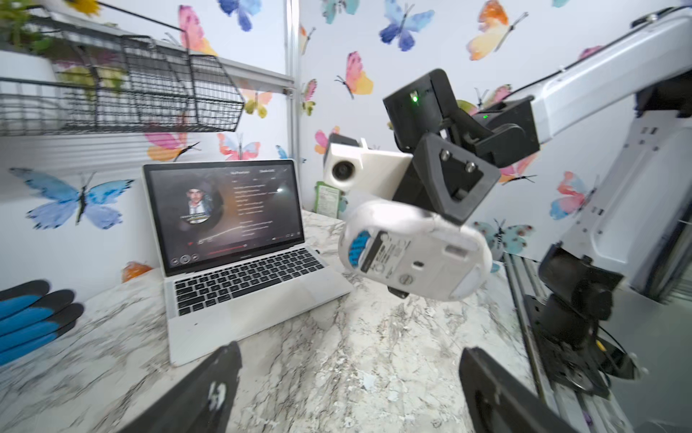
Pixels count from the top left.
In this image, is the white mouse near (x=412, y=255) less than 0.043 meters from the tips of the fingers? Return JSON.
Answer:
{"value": false}
